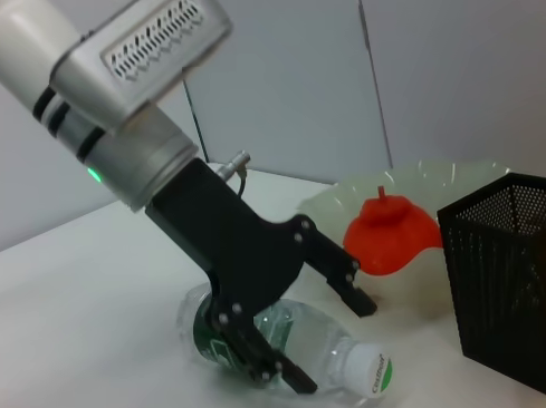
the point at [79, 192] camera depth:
98.3 cm
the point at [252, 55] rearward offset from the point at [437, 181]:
20.1 cm
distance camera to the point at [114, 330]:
63.2 cm
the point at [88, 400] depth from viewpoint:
53.4 cm
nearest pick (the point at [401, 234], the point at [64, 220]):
The point at [401, 234]
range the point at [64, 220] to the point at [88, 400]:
48.7 cm
